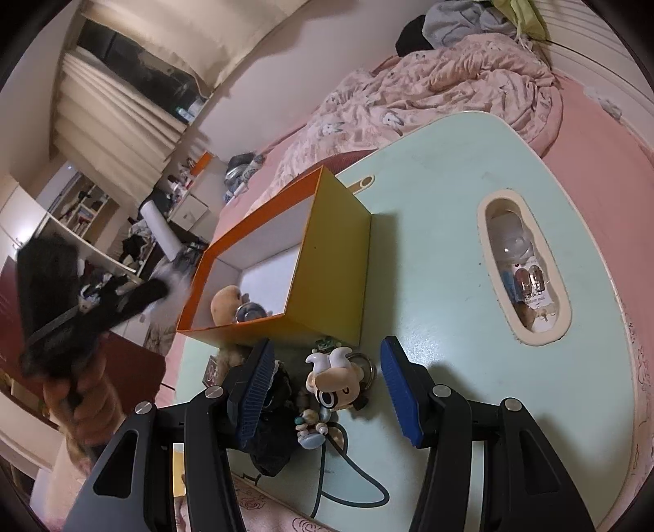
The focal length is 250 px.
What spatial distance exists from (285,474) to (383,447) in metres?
0.093

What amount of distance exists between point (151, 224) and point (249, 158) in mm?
905

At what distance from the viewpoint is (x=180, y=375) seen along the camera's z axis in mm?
389

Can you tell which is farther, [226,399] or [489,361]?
[489,361]

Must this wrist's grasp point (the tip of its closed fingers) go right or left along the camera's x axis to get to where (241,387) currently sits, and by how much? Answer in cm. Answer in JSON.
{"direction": "left", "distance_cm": 3.2}

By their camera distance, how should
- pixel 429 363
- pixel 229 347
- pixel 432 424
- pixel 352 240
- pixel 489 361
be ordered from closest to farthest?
pixel 432 424, pixel 489 361, pixel 429 363, pixel 352 240, pixel 229 347

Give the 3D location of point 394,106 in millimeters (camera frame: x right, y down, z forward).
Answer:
(183, -469, 551)

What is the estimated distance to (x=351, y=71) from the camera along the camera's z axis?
1.001 meters

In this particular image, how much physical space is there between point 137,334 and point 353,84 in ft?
7.461

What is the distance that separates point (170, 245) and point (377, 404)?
196.5 cm

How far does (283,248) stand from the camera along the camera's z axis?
1.015 feet

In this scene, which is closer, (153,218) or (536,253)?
(536,253)

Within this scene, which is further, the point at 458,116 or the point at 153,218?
the point at 153,218

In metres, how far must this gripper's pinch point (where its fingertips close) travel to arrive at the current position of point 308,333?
0.031

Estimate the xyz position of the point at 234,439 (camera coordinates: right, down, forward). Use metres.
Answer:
(-0.029, 0.050, 0.063)

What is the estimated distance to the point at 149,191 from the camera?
1.711 metres

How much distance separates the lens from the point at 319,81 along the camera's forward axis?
1076 mm

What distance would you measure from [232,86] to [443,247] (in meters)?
1.611

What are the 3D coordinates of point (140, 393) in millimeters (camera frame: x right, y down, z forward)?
(-1211, 744, 1177)

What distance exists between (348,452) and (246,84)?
65.28 inches

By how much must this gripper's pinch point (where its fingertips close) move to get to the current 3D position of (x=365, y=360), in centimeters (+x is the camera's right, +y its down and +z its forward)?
(2.5, 1.9, 3.4)

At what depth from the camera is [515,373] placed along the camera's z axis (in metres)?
0.095

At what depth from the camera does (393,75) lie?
2.383 feet

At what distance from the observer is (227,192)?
151.1cm

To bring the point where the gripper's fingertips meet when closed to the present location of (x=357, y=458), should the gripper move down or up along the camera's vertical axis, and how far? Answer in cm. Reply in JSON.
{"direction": "down", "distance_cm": 7.8}

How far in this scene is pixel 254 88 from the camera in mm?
1126

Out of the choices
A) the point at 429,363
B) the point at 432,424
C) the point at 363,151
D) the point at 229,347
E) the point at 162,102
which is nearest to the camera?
the point at 432,424
